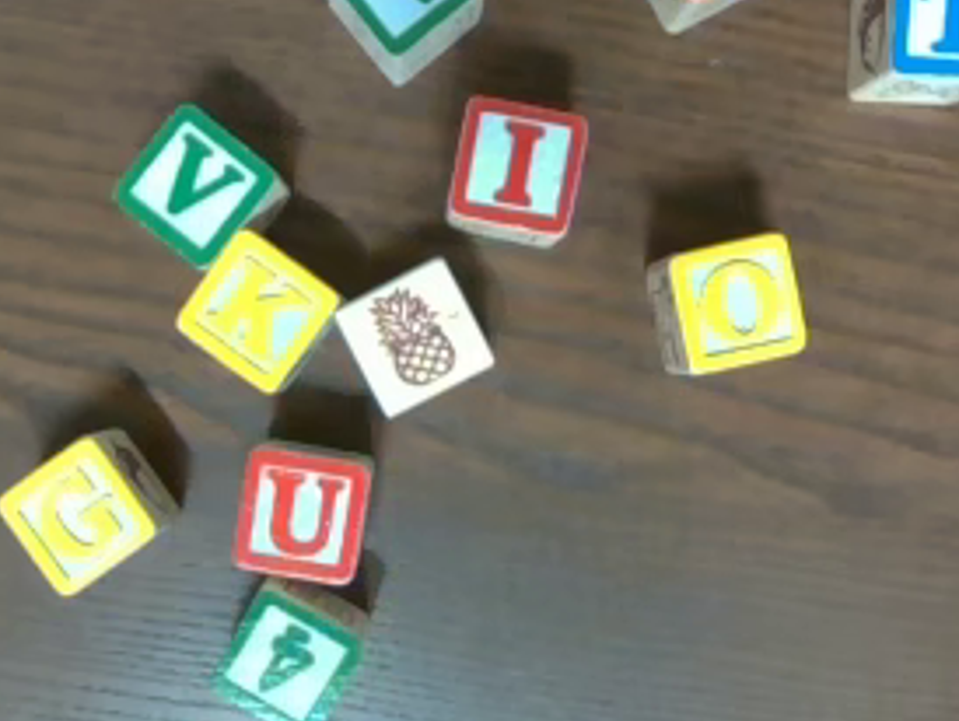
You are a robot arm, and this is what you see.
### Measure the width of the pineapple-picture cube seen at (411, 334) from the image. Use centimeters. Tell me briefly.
Something like 3.0 centimeters.

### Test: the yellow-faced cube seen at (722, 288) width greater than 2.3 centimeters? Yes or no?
Yes

